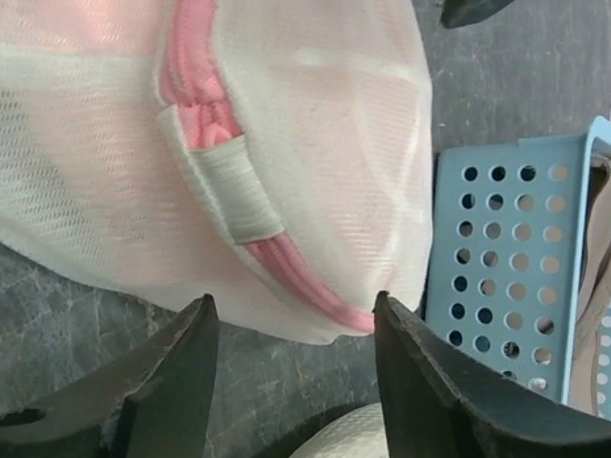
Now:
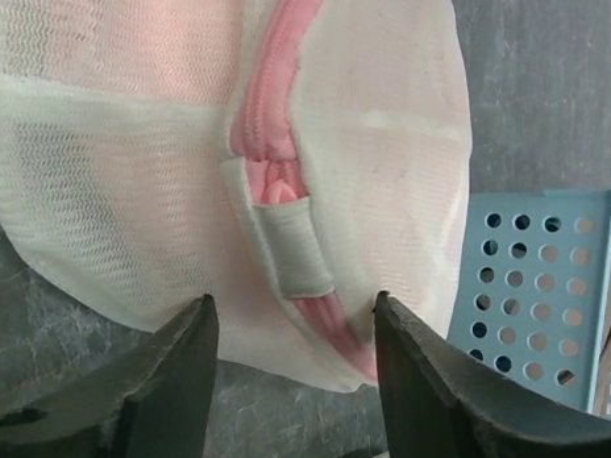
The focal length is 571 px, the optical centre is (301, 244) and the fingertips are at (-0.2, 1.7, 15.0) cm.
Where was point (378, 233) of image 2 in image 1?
[324, 172]
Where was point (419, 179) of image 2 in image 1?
[366, 117]
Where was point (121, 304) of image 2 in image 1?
[75, 262]
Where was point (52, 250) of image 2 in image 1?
out of view
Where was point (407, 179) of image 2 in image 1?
[352, 117]
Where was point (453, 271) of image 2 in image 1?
[419, 214]
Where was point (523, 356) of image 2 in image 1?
[503, 306]
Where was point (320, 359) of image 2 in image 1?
[290, 311]
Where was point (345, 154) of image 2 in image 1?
[278, 92]
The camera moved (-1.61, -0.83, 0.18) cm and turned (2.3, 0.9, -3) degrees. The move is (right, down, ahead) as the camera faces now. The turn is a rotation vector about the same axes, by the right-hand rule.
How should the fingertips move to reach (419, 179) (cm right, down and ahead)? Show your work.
In image 1: (366, 117)
Lens distortion: small
With the camera's turn undone = (366, 117) rotated by (-2.3, -0.9, 3) degrees = (362, 144)
Shift in x = 362 - 419 = -57 px
Pixels from centre = 362 - 301 = 61 px
Depth = (focal length * move right - pixels from centre * move ahead) / shift = (571 * (-1.61) - 61 * 0.18) / (-57) = (-919.31 - 10.98) / (-57) = -930.29 / (-57) = 16.3 cm
Right of the camera = (x - centre x) * depth / focal length = (419 - 301) * 16.3 / 571 = 3.4 cm
Down from the camera = (y - centre y) * depth / focal length = (179 - 244) * 16.3 / 571 = -1.9 cm
From the fingertips = (right, down, depth) - fingertips = (3.4, -1.9, 16.3) - (-0.2, 1.7, 15.0) = (3.6, -3.6, 1.3) cm
Is that point where the fingertips would close? no
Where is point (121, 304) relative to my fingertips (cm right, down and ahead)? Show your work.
In image 1: (75, 262)
Lens distortion: small
With the camera's turn undone = (75, 262) rotated by (-2.3, -0.9, 3) degrees = (63, 273)
Shift in x = 63 - 121 = -58 px
Pixels from centre = 63 - 301 = -238 px
Depth = (focal length * move right - pixels from centre * move ahead) / shift = (571 * (-1.61) - (-238) * 0.18) / (-58) = (-919.31 - (-42.84)) / (-58) = -876.47 / (-58) = 15.1 cm
Right of the camera = (x - centre x) * depth / focal length = (121 - 301) * 15.1 / 571 = -4.8 cm
Down from the camera = (y - centre y) * depth / focal length = (304 - 244) * 15.1 / 571 = 1.6 cm
From the fingertips = (right, down, depth) - fingertips = (-4.8, 1.6, 15.1) - (-0.2, 1.7, 15.0) = (-4.6, -0.1, 0.1) cm
Is that point where the fingertips would close? maybe
